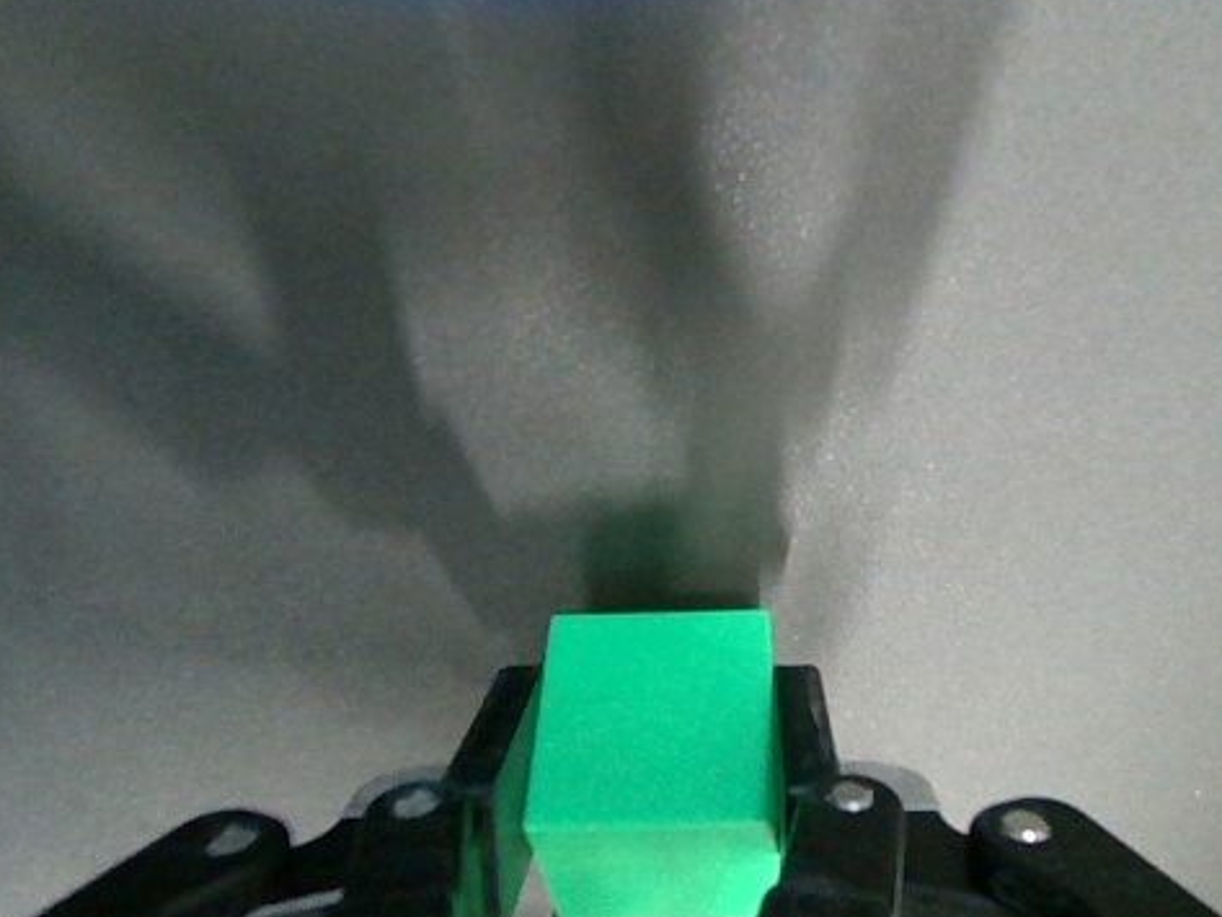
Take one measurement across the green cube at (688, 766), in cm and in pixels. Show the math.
Real size ≈ 3.2 cm
Edges: (534, 770), (779, 765)
Apparent size = √((779 − 534)² + (770 − 765)²) = 245 px
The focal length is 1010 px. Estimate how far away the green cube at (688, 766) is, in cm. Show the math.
Depth = focal length × real size ÷ apparent size = 1010 × 3.2 ÷ 245 = 13.2 cm
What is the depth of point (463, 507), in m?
0.15
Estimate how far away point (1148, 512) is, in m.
0.16
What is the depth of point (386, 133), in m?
0.11
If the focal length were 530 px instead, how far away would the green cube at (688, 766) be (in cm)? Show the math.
Depth = focal length × real size ÷ apparent size = 530 × 3.2 ÷ 245 = 6.9 cm
